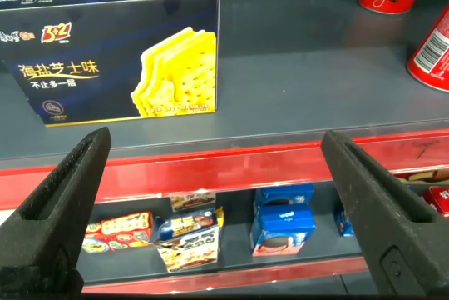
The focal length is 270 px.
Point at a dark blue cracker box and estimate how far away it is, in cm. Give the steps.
Position in the image: (120, 67)
Opposite edges: (6, 62), (216, 62)
Apparent span = 216 - 6 = 210 px
Physical span ≈ 15.7 cm
Depth = focal length · physical span / apparent span = 270 · 15.7 / 210 = 20.2 cm
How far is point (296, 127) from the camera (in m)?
0.239
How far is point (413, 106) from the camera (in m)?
0.254
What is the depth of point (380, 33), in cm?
32.8
